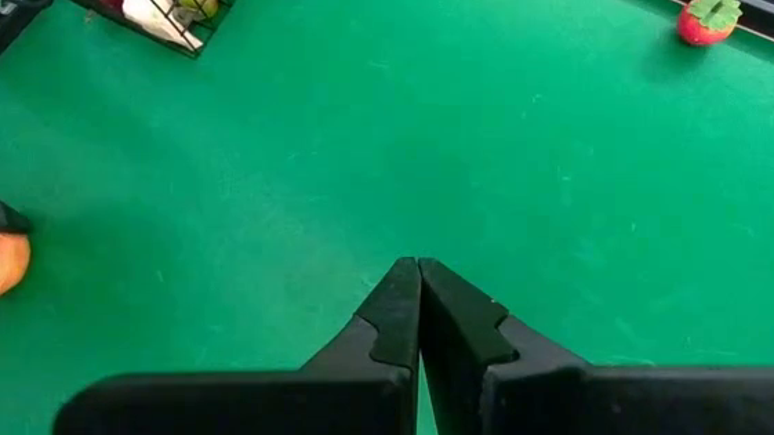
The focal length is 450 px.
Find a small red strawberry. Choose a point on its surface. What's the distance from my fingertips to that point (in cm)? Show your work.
Where the fingertips would meet: pixel (423, 276), depth ≈ 10.9 cm
Small red strawberry: pixel (711, 13), depth ≈ 30.7 cm
Ahead = object depth − fingertip depth = 30.7 − 10.9 = 19.8 cm
Right of the fingertips ≈ 21.8 cm
Down from the fingertips ≈ -14.7 cm
Total distance = √(ahead² + right² + down²) = √(19.8² + 21.8² + (-14.7)²) = 32.9 cm
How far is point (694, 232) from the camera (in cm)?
29.3
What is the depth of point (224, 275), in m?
0.354
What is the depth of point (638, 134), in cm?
31.8
